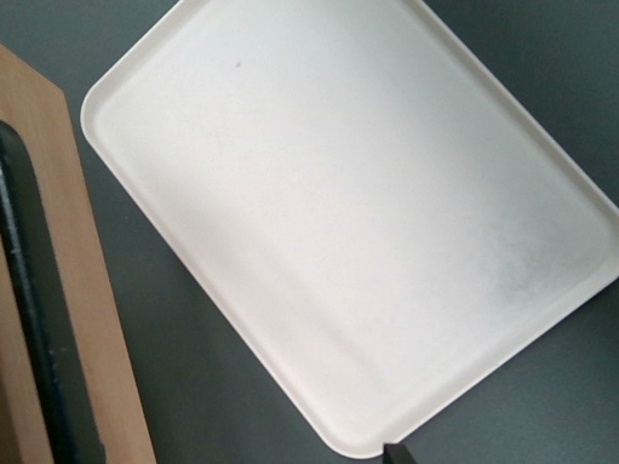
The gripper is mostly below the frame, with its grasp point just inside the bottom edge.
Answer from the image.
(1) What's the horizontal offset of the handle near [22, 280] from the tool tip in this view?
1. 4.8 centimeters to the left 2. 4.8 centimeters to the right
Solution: 1.
